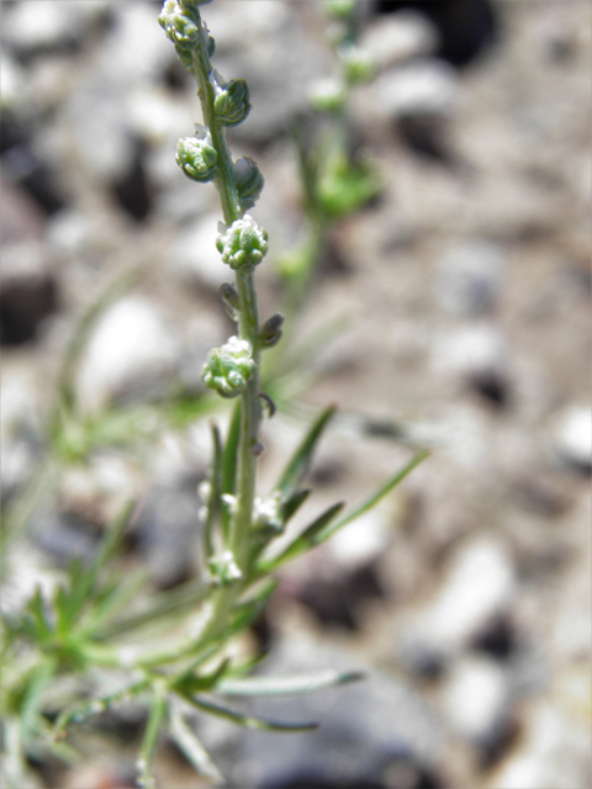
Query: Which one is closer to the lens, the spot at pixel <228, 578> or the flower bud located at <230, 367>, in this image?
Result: flower bud located at <230, 367>
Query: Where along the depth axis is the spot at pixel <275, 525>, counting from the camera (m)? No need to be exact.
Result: 0.12
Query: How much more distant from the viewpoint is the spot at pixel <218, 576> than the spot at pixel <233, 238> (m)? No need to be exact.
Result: 0.03
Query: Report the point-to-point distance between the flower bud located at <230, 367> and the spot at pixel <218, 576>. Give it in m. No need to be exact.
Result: 0.03
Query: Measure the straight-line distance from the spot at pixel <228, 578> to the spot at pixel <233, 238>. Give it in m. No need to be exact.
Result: 0.04
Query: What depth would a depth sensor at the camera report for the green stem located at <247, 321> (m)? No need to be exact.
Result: 0.11
